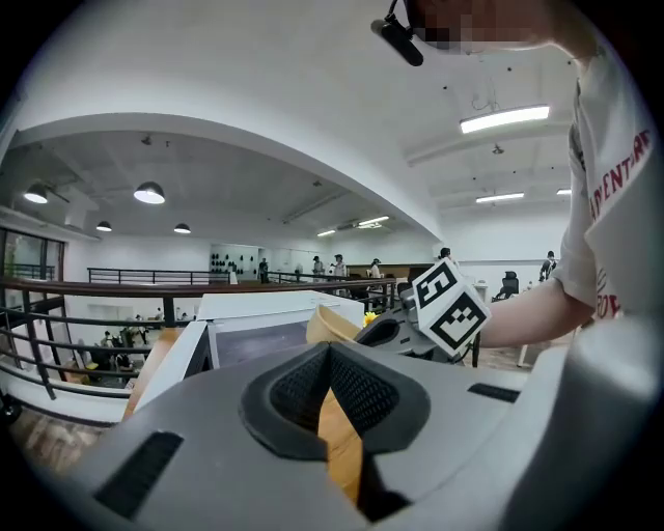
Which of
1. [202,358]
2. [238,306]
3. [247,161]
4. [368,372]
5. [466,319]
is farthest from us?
[247,161]

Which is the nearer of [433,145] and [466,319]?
[466,319]

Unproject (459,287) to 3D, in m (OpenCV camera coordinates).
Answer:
(0.126, 0.022, 0.128)

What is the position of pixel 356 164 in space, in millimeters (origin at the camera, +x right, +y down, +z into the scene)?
(296, -1182, 1621)

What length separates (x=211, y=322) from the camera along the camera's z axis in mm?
243

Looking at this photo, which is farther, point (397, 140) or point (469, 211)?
point (469, 211)

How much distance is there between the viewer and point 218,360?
243 millimetres

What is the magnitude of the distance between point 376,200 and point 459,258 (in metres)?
4.189

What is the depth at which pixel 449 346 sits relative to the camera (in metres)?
0.135

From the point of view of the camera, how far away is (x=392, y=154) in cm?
234.3

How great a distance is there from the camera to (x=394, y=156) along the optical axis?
2401 millimetres

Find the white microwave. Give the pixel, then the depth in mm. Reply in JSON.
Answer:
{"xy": [272, 308], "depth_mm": 375}

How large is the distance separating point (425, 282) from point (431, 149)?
3.638 metres

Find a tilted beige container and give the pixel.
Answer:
(329,327)

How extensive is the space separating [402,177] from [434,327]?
10.358 feet

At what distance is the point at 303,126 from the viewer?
1152 millimetres

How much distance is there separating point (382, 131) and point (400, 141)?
1.692ft

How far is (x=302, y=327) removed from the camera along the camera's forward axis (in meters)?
0.486

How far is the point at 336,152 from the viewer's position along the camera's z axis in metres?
1.420
